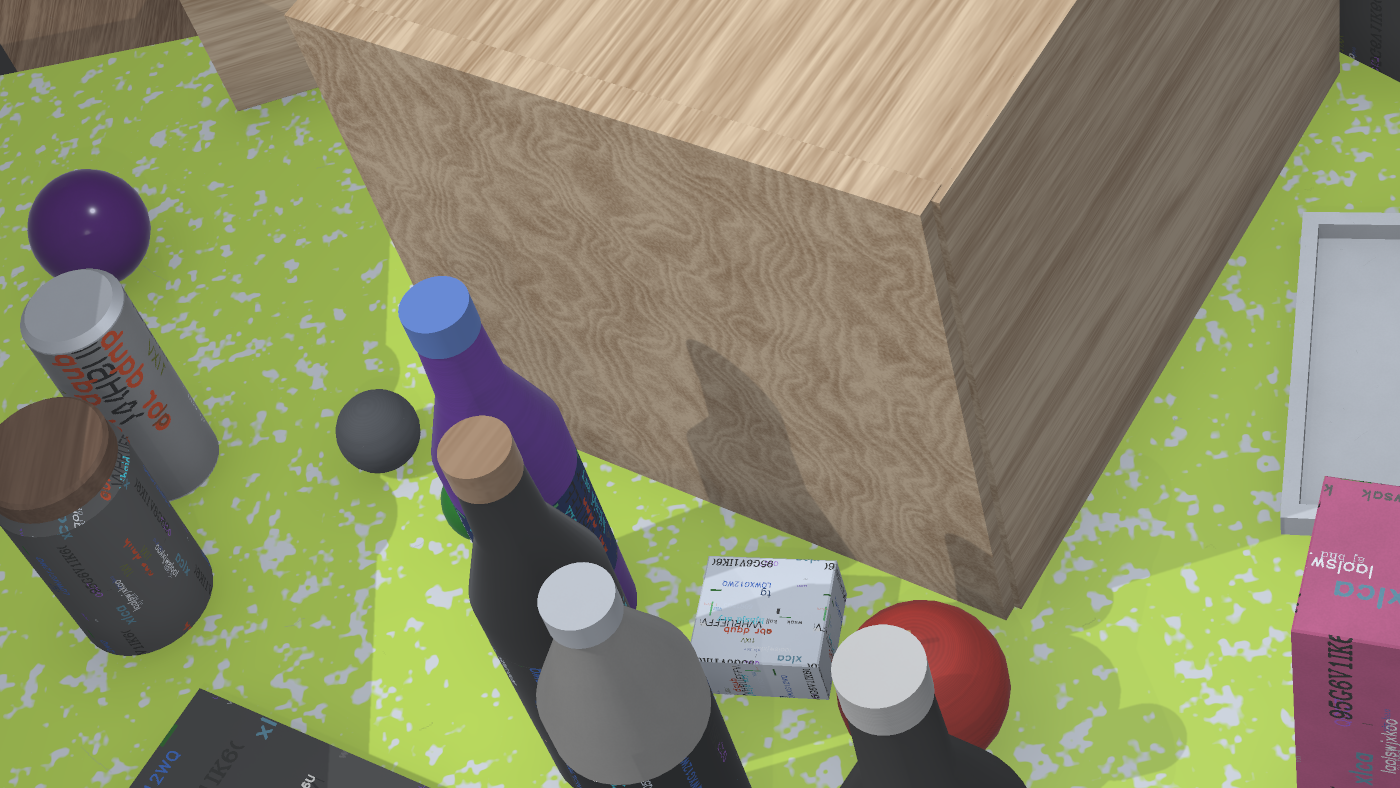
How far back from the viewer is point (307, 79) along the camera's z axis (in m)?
1.403

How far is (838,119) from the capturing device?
91.4 cm

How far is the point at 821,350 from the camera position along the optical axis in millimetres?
992

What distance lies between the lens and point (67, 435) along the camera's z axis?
110.5cm

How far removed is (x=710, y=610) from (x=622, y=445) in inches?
4.58

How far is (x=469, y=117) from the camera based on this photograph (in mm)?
1001

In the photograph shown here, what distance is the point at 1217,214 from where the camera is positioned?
115.3 centimetres

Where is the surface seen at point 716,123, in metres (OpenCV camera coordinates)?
(0.006, -0.105, 0.926)

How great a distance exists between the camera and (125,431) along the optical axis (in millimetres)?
1190

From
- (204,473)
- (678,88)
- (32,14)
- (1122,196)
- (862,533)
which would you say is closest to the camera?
(678,88)

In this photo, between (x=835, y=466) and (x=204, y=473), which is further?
(x=204, y=473)

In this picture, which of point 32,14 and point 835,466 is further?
point 32,14

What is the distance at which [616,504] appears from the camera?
3.870ft

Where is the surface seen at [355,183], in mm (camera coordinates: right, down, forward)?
(-196, -120, 1357)

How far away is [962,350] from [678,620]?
24.9 cm

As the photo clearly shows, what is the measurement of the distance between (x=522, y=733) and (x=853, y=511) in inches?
7.31

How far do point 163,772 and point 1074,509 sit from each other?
0.443 m

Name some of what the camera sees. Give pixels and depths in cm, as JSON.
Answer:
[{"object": "jar", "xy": [99, 528], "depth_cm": 110.4}, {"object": "box", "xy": [769, 626], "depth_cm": 108.1}]
